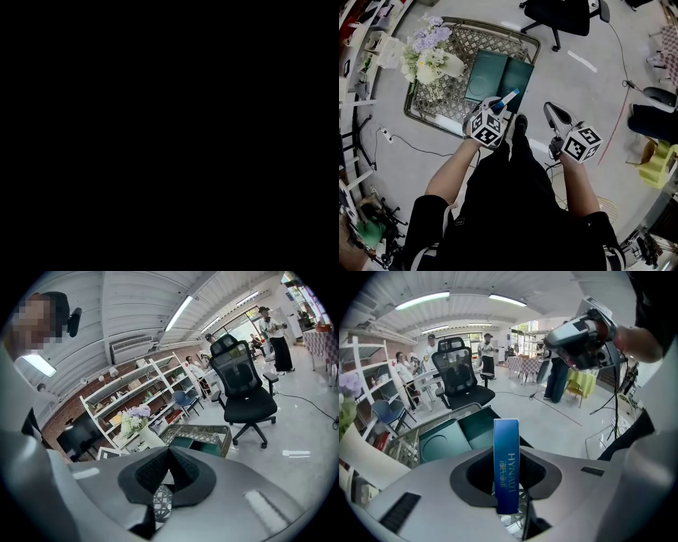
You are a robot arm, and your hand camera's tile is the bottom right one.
Tell me the distance between point (576,382) and point (505,410). Answer in feet.
5.3

Point (455,423) further away than point (501,407)?
No.

closer to camera: point (514,367) or point (486,410)?
point (486,410)

Distance from camera to point (576,382) minus distance to point (451,347): what is it in feet?
2.2

Please report the distance between the lens and point (505,410). Answer in feet.
4.8

